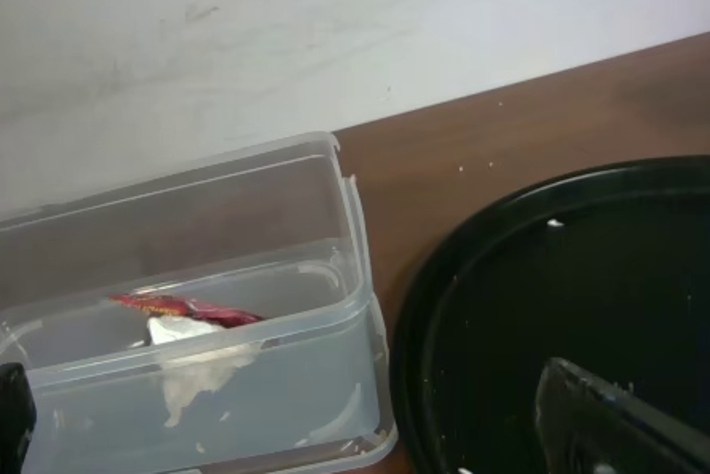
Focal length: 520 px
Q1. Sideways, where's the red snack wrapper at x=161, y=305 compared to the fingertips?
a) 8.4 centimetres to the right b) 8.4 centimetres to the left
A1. b

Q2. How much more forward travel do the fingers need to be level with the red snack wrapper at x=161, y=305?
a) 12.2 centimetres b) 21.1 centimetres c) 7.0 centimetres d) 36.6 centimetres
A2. b

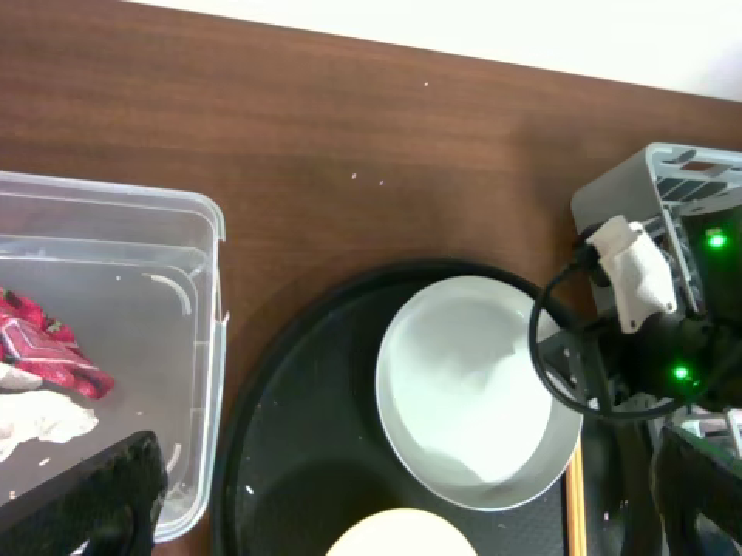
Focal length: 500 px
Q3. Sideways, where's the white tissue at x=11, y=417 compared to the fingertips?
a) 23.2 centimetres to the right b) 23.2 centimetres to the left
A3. b

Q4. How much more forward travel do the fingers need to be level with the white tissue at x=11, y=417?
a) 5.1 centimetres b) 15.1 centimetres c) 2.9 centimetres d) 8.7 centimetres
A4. b

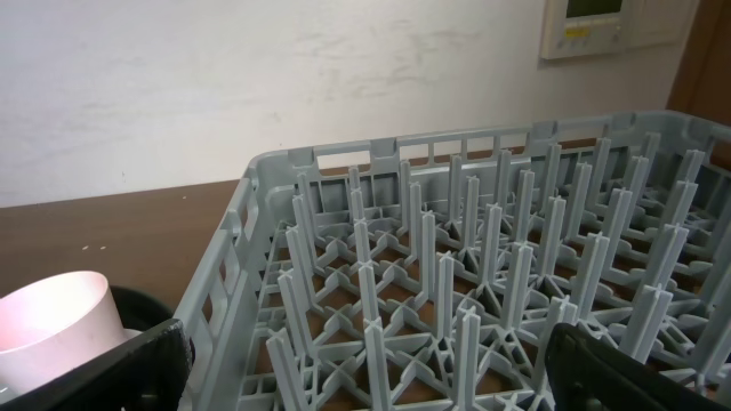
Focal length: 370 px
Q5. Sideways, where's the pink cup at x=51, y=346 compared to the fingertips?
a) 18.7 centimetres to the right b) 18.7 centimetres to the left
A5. b

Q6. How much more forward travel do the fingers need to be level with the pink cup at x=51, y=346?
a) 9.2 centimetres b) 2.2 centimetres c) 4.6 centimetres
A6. a

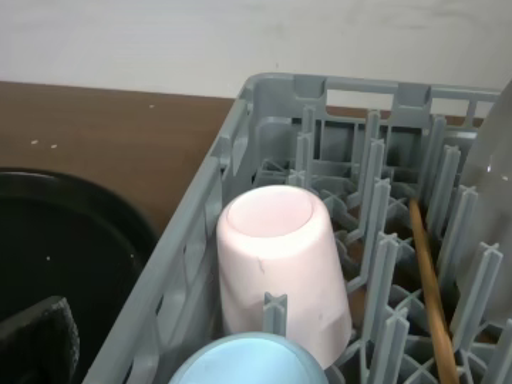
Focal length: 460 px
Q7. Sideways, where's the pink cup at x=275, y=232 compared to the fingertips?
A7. 0.9 centimetres to the left

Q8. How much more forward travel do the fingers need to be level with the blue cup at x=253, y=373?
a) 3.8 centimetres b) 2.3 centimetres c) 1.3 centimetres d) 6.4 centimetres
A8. a

